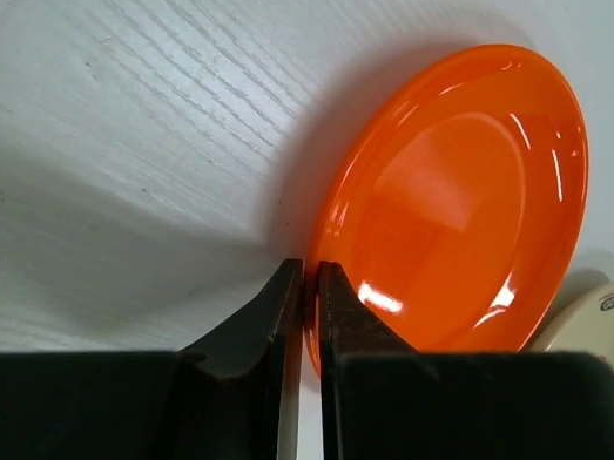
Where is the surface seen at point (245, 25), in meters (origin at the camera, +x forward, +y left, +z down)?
(0.120, 0.016, -0.054)

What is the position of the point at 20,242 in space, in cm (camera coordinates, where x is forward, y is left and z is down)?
(11.0, 6.7, 0.3)

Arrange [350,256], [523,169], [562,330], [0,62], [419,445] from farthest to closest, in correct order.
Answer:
[562,330] → [523,169] → [350,256] → [0,62] → [419,445]

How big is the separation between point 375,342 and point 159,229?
0.235 ft

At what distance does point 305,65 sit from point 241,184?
3.9cm

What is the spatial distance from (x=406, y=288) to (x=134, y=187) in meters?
0.099

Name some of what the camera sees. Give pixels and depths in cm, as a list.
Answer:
- orange plate (456,196): 16.5 cm

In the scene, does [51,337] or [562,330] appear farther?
[562,330]

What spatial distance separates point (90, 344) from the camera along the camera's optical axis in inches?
5.00

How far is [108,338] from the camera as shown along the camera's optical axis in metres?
0.129

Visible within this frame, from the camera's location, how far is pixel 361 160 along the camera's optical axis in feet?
0.456

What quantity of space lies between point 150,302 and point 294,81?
7.5 centimetres

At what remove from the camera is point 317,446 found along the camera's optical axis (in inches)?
7.43

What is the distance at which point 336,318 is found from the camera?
0.310ft

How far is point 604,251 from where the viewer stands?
0.268 m

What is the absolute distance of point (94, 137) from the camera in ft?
0.364

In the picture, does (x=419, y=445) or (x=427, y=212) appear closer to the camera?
(x=419, y=445)

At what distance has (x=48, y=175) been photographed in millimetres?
109
